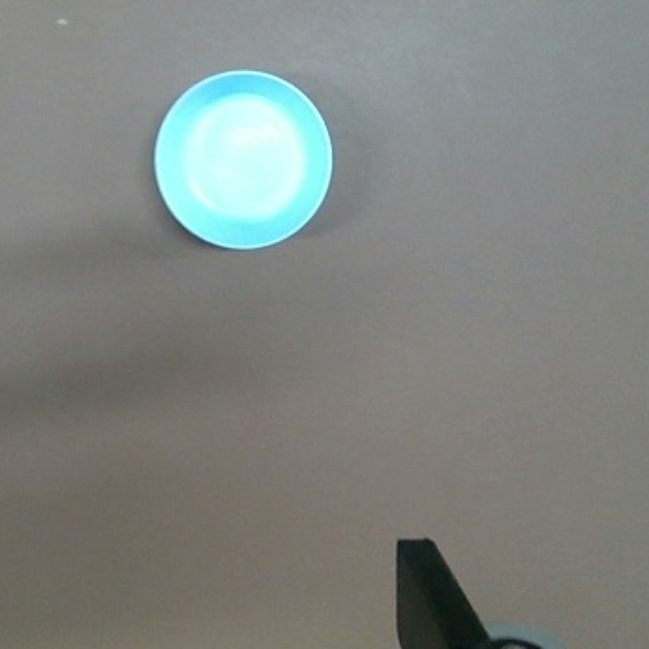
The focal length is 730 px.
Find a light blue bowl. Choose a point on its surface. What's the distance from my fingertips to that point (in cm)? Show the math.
Where the fingertips would meet: at (183, 554), depth ≈ 16.4 cm
Light blue bowl: at (241, 141), depth ≈ 52.6 cm
Ahead = object depth - fingertip depth = 52.6 - 16.4 = 36.2 cm
Right of the fingertips ≈ 1.7 cm
Down from the fingertips ≈ -16.7 cm
Total distance = √(ahead² + right² + down²) = √(36.2² + 1.7² + (-16.7)²) = 39.9 cm
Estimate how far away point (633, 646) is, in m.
0.610
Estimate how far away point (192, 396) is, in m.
0.571
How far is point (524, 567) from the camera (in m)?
0.596
